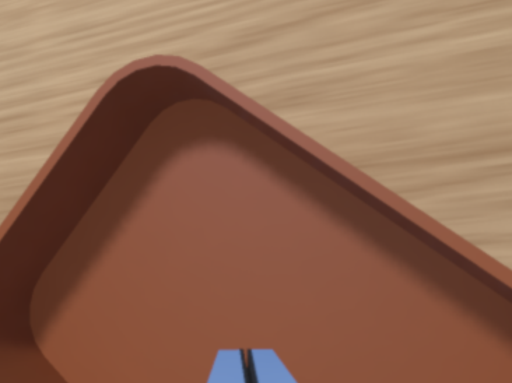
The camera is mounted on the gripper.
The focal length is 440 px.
<question>In the end effector frame, what up/down move lines me up with the tray @ (245, 263)?</question>
<answer>up by 1.4cm</answer>
<question>In the end effector frame, what up/down move lines me up with point (452, 361)?</question>
<answer>down by 1.7cm</answer>
<question>In the end effector frame, what up/down move lines me up with point (21, 217)?</question>
<answer>up by 3.7cm</answer>
